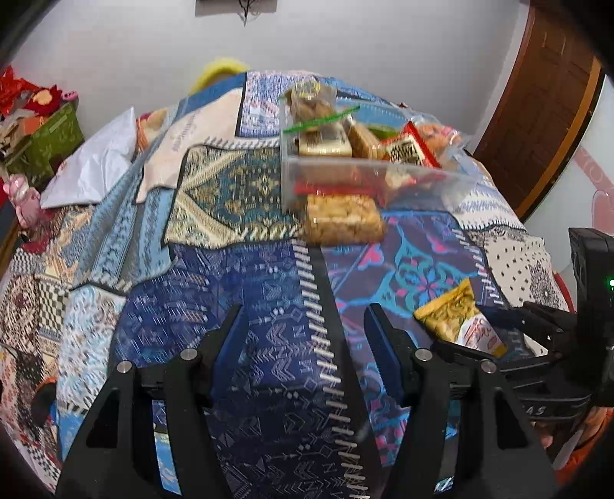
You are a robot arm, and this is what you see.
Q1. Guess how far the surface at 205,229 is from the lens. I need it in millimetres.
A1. Somewhere near 241mm.

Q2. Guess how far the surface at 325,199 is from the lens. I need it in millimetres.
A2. Somewhere near 231mm.

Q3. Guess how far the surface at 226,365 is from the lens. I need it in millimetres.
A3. Somewhere near 75mm.

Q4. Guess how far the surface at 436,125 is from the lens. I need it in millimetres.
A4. Somewhere near 261mm.

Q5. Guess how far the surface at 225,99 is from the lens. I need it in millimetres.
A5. Somewhere near 389mm.

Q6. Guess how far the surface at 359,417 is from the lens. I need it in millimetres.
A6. Somewhere near 127mm.

